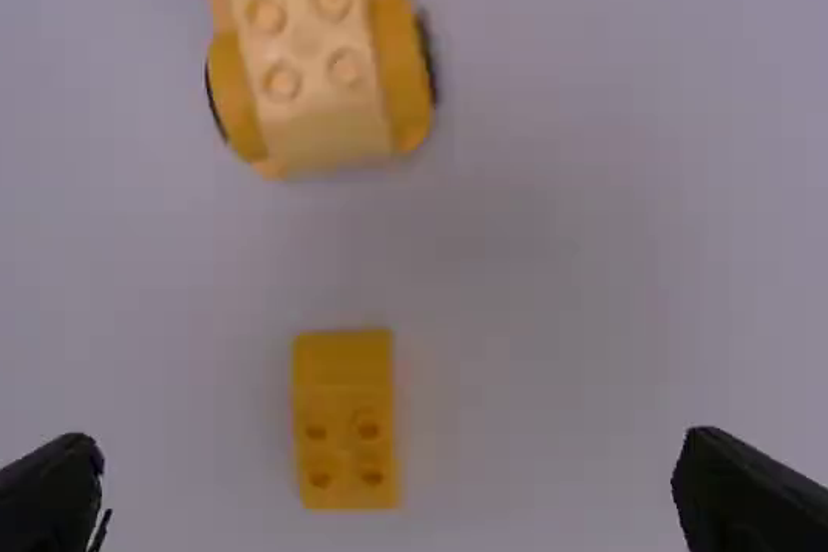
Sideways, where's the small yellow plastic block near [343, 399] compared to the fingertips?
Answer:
1.3 centimeters to the left
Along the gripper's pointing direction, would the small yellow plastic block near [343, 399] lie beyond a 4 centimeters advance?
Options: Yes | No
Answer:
Yes
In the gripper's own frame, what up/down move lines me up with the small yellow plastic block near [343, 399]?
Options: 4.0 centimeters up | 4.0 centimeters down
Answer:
4.0 centimeters down
